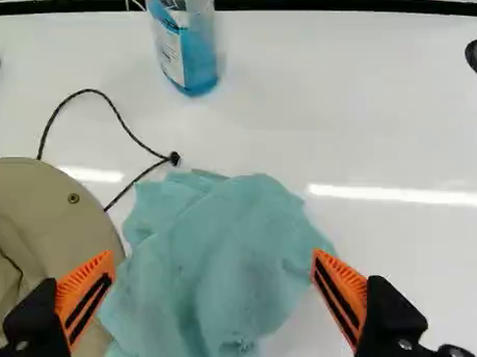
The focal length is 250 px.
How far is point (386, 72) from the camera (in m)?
0.344
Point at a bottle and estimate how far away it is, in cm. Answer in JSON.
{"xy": [190, 17], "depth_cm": 24.0}
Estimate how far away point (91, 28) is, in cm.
37.1
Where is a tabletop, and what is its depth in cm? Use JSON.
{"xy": [429, 99], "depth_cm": 32.7}
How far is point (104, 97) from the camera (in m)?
0.325
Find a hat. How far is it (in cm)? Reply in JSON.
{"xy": [75, 218], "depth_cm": 27.5}
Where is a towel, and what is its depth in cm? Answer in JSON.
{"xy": [202, 284], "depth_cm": 21.3}
